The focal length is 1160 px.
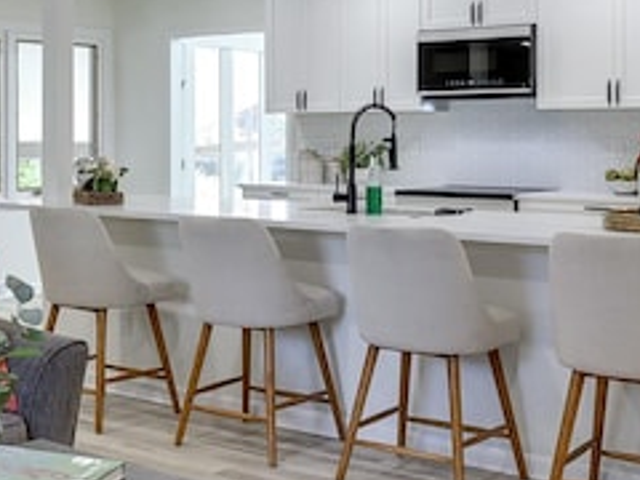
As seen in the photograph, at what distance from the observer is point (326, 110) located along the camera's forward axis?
303 inches

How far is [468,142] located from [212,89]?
2.39 metres

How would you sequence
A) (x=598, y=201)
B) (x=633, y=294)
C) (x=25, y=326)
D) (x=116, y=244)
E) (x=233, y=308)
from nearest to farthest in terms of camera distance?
(x=25, y=326)
(x=633, y=294)
(x=233, y=308)
(x=116, y=244)
(x=598, y=201)

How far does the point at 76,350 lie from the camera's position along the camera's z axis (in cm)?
333

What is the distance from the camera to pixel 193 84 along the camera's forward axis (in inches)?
352

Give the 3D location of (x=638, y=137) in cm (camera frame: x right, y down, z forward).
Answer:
(184, -61, 704)

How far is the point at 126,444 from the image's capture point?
15.1 feet

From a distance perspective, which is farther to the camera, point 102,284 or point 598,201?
point 598,201

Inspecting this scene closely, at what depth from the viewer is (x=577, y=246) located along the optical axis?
354 centimetres

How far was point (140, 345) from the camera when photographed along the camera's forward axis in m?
5.37

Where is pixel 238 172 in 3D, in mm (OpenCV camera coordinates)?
(-648, -538, 9161)

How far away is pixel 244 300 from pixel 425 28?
3.43m

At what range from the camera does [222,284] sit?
14.3 feet

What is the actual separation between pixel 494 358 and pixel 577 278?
2.03 ft

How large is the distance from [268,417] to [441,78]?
3375 millimetres

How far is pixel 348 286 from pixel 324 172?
3265 mm

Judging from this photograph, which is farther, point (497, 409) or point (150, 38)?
point (150, 38)

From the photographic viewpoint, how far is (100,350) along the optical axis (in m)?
4.84

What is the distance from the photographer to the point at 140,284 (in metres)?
4.78

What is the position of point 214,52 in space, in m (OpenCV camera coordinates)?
(-0.83, -1.47, 9.01)

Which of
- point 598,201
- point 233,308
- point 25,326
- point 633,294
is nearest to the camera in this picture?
point 25,326

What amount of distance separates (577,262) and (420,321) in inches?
23.0

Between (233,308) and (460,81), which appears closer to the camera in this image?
(233,308)
